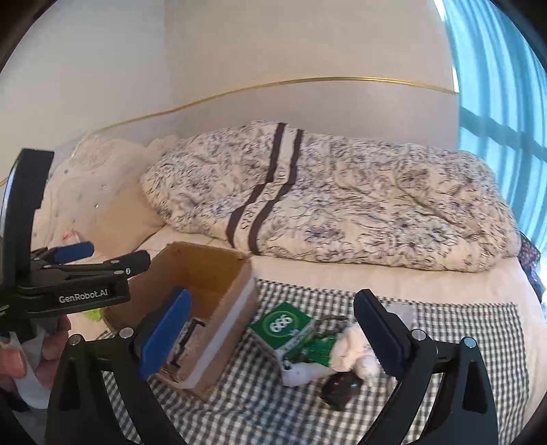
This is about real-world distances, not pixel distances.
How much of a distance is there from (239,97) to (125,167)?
0.885 m

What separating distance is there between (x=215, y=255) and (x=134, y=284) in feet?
0.652

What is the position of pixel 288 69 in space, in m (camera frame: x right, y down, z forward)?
(0.091, -0.975, 1.011)

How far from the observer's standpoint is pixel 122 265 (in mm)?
124

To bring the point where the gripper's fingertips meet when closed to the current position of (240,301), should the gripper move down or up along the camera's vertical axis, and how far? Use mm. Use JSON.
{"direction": "down", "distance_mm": 97}

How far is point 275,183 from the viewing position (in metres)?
0.835

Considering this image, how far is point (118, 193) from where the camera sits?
1040mm

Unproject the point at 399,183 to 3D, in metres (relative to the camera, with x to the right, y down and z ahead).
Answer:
(0.471, -0.174, 0.678)

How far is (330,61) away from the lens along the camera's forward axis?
2.947 ft

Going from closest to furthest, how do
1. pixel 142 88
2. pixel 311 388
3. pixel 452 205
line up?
pixel 311 388
pixel 452 205
pixel 142 88

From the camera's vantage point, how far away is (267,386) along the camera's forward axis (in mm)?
302

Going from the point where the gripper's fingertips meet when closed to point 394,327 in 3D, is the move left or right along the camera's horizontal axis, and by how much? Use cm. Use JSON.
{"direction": "right", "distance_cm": 5.1}

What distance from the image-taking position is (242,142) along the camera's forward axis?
0.887 m

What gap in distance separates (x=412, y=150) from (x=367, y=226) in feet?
1.519

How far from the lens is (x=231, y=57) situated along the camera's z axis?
107.4 centimetres

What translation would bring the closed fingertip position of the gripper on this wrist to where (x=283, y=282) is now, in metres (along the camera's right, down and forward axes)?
(0.025, 0.102, 0.414)

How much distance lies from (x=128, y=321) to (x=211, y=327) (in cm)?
23.9

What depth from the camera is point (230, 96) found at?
48.46 inches

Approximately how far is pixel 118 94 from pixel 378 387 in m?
1.933

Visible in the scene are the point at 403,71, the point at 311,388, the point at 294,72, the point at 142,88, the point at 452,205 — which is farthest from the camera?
the point at 142,88

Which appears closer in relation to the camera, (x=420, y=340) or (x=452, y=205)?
(x=420, y=340)

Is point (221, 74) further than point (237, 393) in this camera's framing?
Yes

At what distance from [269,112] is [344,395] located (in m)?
1.397

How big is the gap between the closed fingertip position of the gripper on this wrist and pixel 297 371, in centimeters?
26.3

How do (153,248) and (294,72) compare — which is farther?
(294,72)

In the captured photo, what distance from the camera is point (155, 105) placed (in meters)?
1.282

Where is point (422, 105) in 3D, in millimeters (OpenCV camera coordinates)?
(843, -700, 811)
